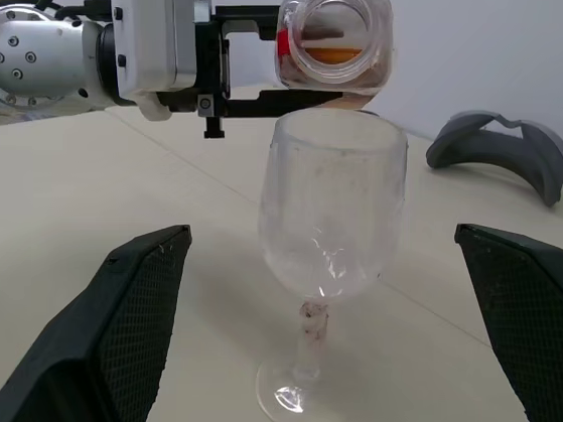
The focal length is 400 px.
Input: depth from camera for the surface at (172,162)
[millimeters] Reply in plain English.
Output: The camera sees the surface at (172,162) at a depth of 535 mm.
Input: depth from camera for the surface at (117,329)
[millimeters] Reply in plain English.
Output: The camera sees the surface at (117,329) at a depth of 63 mm.
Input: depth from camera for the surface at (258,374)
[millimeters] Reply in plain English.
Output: The camera sees the surface at (258,374) at a depth of 262 mm.
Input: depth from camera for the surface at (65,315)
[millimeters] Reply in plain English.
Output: The camera sees the surface at (65,315) at a depth of 63 mm.
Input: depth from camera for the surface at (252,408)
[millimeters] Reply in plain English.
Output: The camera sees the surface at (252,408) at a depth of 243 mm.
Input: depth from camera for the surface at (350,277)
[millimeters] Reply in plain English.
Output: The camera sees the surface at (350,277) at a depth of 180 mm.
